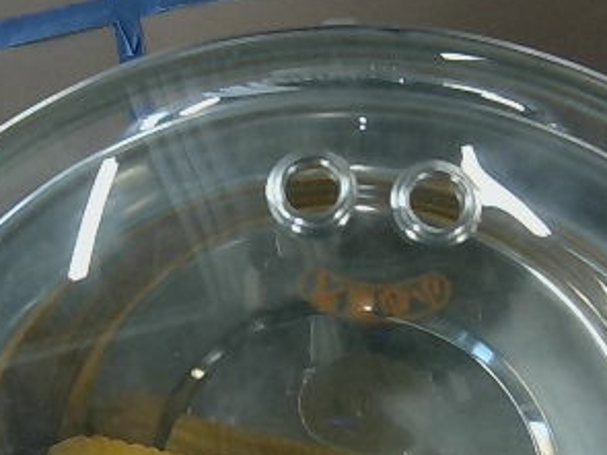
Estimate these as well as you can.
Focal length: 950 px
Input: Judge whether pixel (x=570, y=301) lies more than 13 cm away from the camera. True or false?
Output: true
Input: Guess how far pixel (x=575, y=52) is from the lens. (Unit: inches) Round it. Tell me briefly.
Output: In camera coordinates, pixel (x=575, y=52) has a depth of 13 in.
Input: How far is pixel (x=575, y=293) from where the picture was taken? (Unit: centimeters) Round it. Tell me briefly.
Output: The estimated depth of pixel (x=575, y=293) from the camera is 26 cm.
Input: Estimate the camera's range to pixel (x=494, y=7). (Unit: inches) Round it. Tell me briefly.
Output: Pixel (x=494, y=7) lies at roughly 13 in from the camera.
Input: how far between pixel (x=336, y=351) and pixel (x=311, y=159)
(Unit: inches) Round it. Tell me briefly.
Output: Between pixel (x=336, y=351) and pixel (x=311, y=159), the distance is 3 in.
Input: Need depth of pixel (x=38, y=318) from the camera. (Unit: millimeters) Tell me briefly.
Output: The distance between the lens and pixel (x=38, y=318) is 245 mm.
